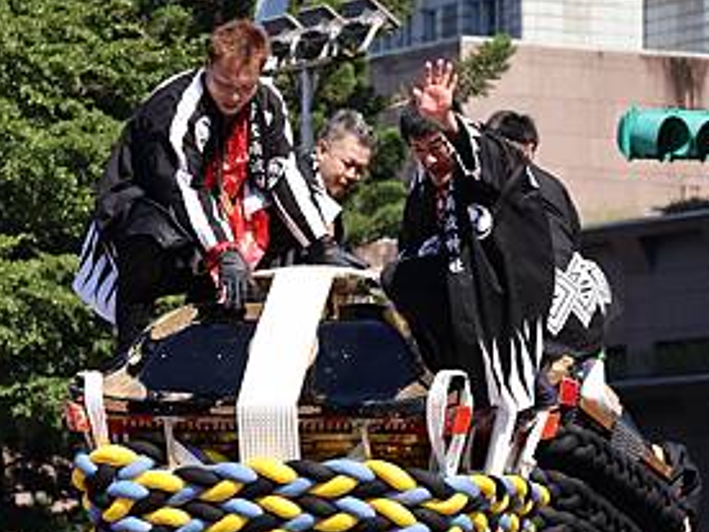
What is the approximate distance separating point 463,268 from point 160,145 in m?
1.18

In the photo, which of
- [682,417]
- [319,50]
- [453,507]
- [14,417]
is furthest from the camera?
[682,417]

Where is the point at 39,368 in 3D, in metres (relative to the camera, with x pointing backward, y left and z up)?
(-34.85, 2.97, -0.97)

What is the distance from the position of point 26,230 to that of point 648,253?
39.1m

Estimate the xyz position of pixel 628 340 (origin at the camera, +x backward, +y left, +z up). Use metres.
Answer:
(-73.34, -5.44, -1.48)

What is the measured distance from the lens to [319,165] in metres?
14.1

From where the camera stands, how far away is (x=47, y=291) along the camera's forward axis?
3334 centimetres

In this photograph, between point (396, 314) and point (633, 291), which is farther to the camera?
point (633, 291)

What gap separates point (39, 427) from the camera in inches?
1395

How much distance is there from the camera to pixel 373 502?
12.4 metres

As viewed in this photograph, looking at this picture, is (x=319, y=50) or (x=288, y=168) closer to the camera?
(x=288, y=168)

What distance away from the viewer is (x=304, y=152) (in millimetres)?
13789

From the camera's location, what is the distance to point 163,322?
13.2m

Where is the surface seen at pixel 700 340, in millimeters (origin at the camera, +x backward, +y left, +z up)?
(-71640, -6710, -1447)

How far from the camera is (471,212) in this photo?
13082 millimetres

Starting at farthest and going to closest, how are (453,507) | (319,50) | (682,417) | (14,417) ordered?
1. (682,417)
2. (14,417)
3. (319,50)
4. (453,507)

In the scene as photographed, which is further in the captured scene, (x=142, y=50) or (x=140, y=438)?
(x=142, y=50)

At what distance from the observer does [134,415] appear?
42.3ft

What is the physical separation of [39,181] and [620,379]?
4084 centimetres

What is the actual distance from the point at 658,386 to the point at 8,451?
32.7 metres

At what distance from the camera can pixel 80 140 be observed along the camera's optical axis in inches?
1332

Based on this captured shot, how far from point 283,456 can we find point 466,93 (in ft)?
107

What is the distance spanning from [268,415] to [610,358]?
63244 mm
